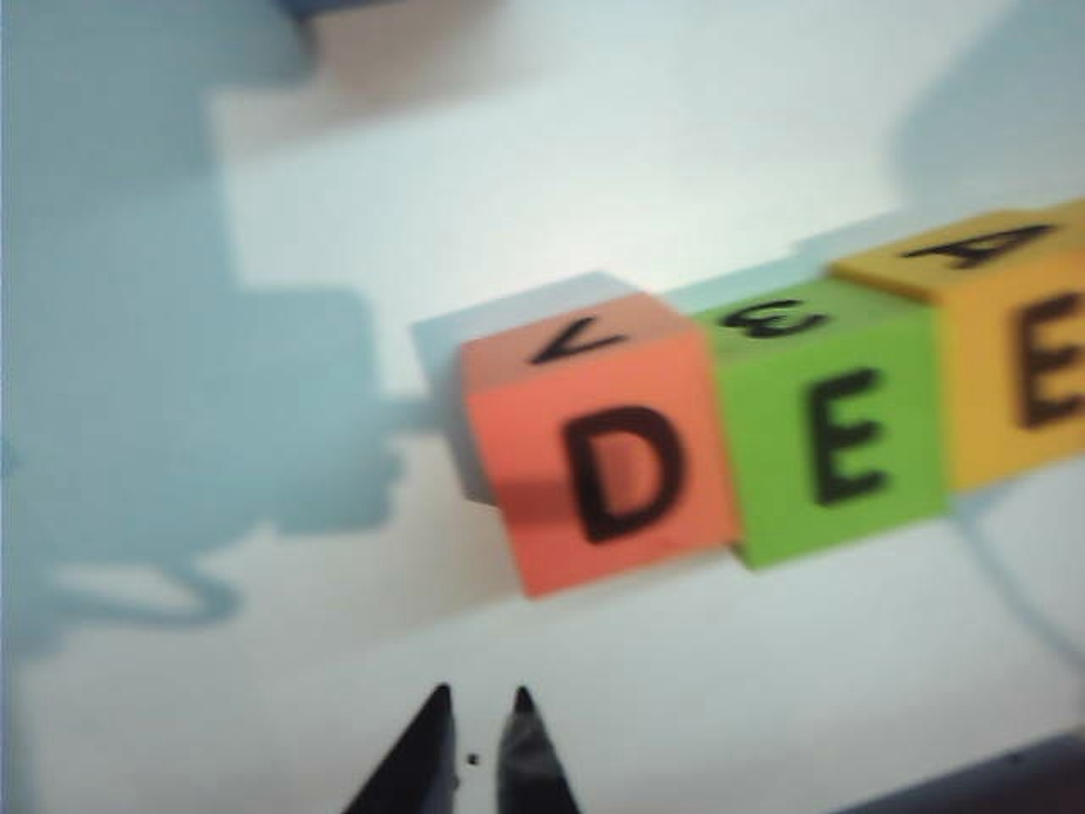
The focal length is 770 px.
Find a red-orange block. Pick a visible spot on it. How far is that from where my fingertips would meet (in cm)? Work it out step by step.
Where the fingertips would meet: at (481, 717), depth ≈ 9.5 cm
Red-orange block: at (589, 399), depth ≈ 15.5 cm
Forward = object depth - fingertip depth = 15.5 - 9.5 = 6.0 cm
Right of the fingertips ≈ 1.6 cm
Down from the fingertips ≈ -4.0 cm
Distance = √(forward² + right² + down²) = √(6.0² + 1.6² + (-4.0)²) = 7.4 cm
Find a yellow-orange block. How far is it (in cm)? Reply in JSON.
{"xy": [1001, 272], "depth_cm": 15.9}
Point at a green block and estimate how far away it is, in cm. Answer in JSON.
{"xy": [826, 363], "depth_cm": 16.0}
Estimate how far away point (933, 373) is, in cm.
16.5
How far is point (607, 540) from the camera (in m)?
0.168
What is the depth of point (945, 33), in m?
0.187
